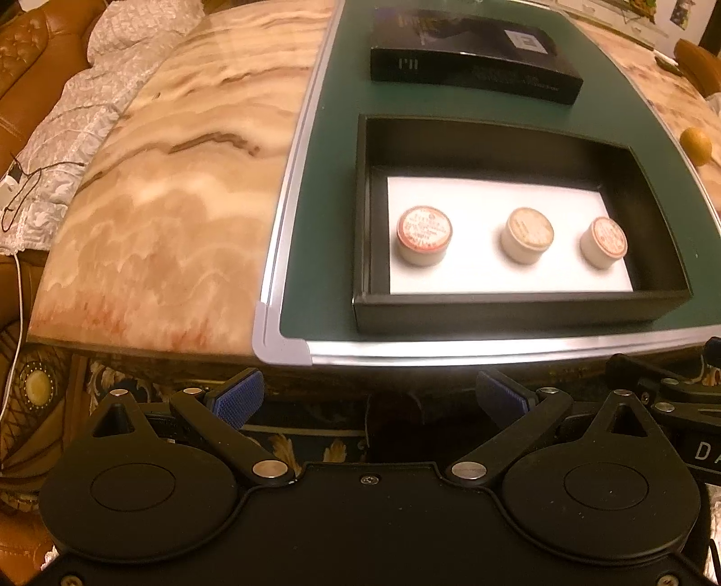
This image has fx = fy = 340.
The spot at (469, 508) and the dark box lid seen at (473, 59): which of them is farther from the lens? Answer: It would be the dark box lid seen at (473, 59).
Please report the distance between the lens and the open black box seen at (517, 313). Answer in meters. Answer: That's 0.199 meters.
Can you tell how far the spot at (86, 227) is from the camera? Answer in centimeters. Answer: About 31.0 centimeters.
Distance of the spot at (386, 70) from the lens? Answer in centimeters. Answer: It's 34.8 centimeters away.
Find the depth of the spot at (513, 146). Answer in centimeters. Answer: The spot at (513, 146) sits about 26.5 centimeters away.
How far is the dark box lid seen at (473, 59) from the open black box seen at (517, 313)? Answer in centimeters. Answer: About 31.6 centimeters.
